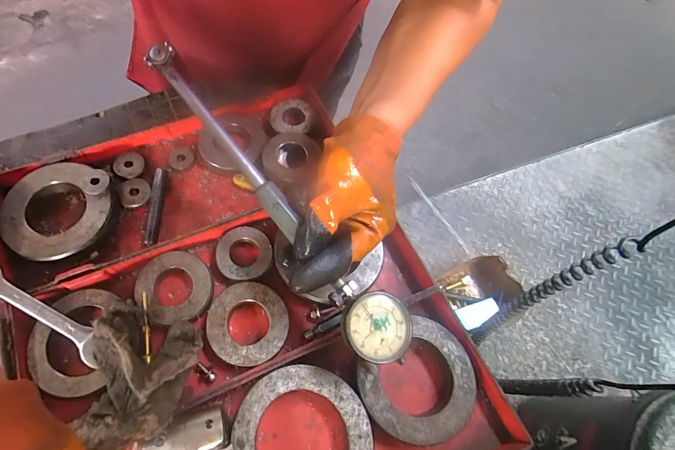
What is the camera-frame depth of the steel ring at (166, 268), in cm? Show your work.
Edges: (133, 289), (213, 289)
Real span across the view ≈ 8.1 cm
Apparent span = 213 - 133 = 80 px
Focal length ≈ 350 px
Distance = focal length · real span / apparent span = 350 · 8.1 / 80 = 35.4 cm
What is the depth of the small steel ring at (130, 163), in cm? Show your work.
Edges: (112, 165), (145, 165)
Real span across the view ≈ 3.9 cm
Apparent span = 145 - 112 = 33 px
Distance = focal length · real span / apparent span = 350 · 3.9 / 33 = 41.4 cm
